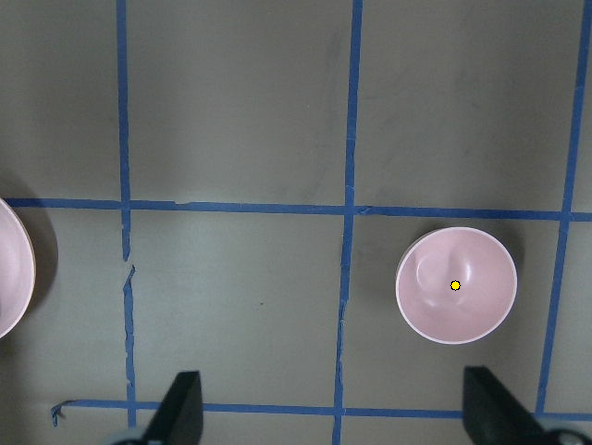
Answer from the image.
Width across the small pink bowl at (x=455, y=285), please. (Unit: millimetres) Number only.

116

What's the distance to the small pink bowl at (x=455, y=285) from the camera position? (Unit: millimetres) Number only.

475

